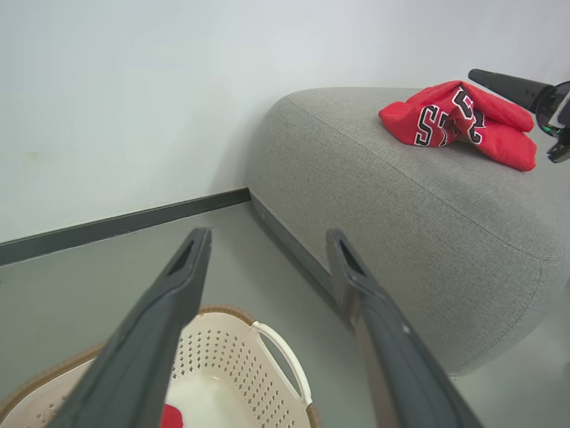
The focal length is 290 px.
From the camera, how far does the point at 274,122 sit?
1.818 ft

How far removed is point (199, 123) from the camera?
0.559 meters

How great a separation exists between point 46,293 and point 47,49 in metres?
0.374

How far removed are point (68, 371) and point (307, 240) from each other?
39.6 centimetres

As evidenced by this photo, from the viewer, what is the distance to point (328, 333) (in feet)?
1.828

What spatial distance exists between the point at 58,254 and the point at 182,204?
26.3cm

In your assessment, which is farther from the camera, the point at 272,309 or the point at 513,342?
the point at 272,309

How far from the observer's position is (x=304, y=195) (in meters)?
0.523

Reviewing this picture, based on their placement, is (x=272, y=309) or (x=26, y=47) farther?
(x=272, y=309)

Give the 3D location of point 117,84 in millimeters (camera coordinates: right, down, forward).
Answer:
(-258, -202, 428)

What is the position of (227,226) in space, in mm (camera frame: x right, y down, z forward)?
(-139, 31, 692)

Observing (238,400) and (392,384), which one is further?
(238,400)

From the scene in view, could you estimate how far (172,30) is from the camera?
432mm

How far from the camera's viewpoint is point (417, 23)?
759 millimetres

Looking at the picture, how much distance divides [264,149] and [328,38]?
11.05 inches

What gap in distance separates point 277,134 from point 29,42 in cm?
38.1

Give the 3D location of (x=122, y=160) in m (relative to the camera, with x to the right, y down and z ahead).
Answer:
(-0.296, -0.099, 0.505)

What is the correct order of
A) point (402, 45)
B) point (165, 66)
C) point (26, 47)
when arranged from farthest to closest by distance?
point (402, 45) → point (165, 66) → point (26, 47)

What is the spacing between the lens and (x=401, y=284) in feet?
1.378

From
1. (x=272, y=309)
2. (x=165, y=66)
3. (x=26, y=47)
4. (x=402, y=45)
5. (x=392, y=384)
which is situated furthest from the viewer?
(x=402, y=45)

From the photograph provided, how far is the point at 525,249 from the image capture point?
34.9 centimetres

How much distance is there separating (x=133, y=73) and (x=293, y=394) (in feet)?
1.668

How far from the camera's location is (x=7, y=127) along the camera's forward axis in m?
0.366
